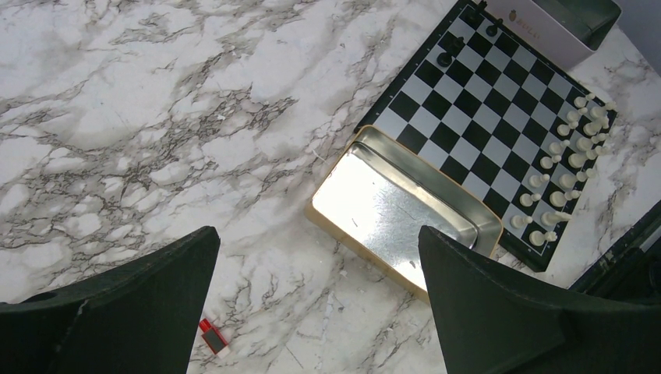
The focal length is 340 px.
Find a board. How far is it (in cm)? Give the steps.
Pixel: (475, 112)
Edge pixels: (410, 61), (558, 179)
Size in pixels = sqrt((558 - 410)**2 + (179 - 61)**2) = 189 px
Real size ~ 24.6 cm
Distance = focal length * real size / size in pixels = 340 * 24.6 / 189 = 44.3 cm
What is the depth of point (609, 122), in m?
0.473
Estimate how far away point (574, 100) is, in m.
0.475
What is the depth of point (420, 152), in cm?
40.5
